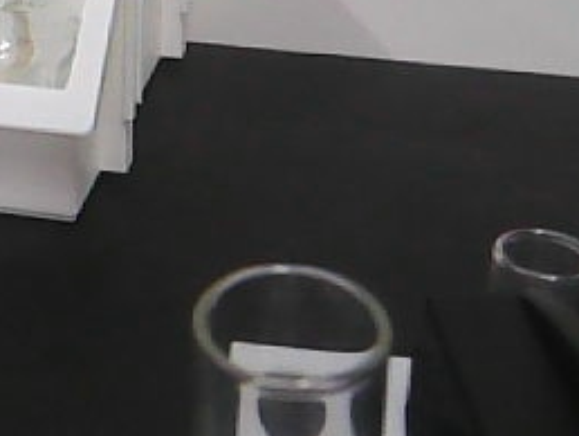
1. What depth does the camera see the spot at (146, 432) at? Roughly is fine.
Somewhere near 0.35 m.
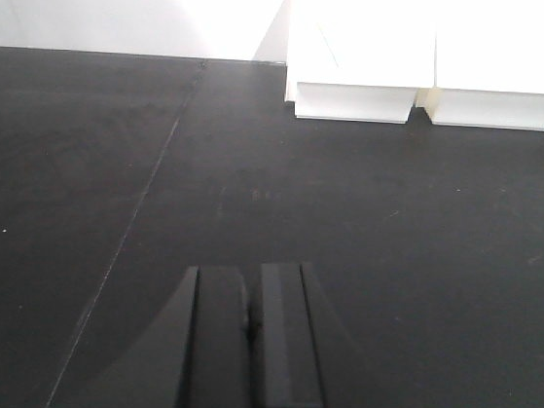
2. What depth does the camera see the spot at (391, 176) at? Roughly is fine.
Somewhere near 0.46 m.
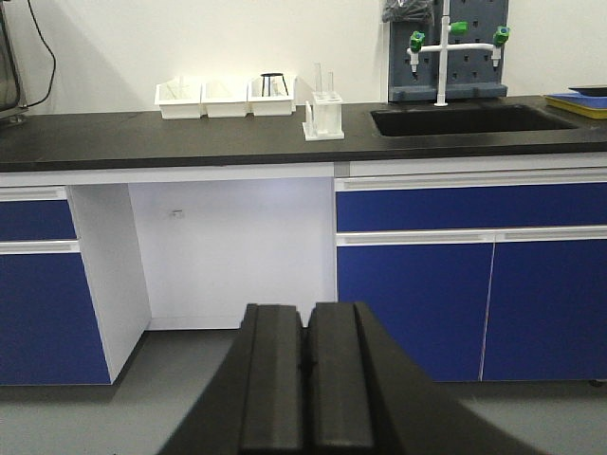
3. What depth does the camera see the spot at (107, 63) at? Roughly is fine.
Somewhere near 1.77 m.
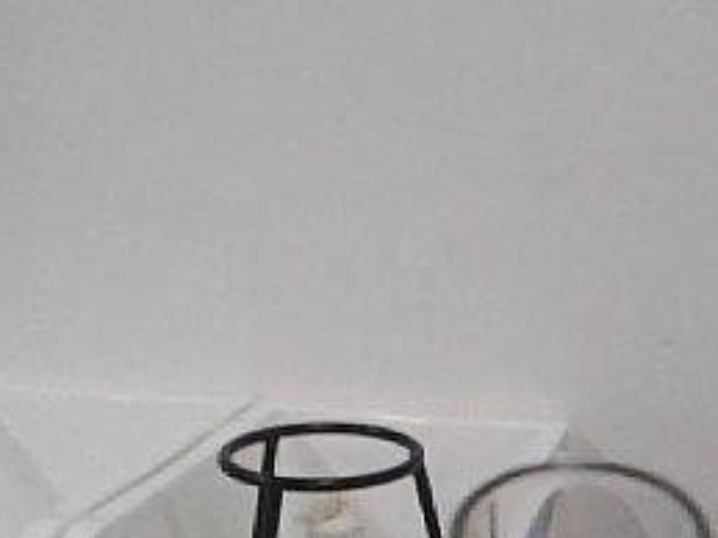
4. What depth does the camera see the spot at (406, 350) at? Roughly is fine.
Somewhere near 0.66 m.
